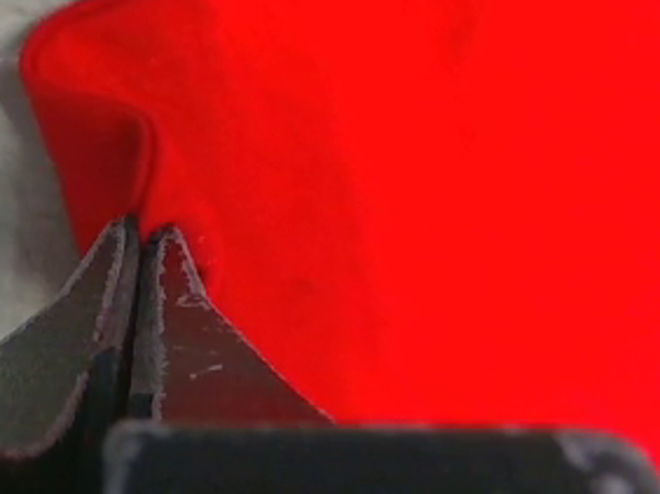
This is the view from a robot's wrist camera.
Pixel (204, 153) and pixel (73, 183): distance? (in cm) ~3.2 cm
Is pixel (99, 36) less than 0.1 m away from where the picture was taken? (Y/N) N
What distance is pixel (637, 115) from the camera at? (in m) ~0.289 m
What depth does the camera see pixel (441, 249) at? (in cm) ~26.0 cm
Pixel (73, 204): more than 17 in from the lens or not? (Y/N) N
